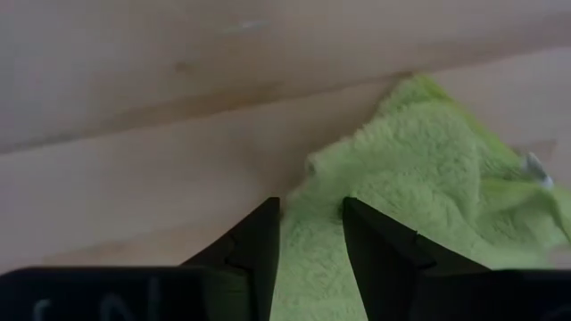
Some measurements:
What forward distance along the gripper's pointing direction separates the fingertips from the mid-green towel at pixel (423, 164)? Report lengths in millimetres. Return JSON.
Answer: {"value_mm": 16}
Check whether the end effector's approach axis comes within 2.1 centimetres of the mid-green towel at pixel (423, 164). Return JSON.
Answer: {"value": false}
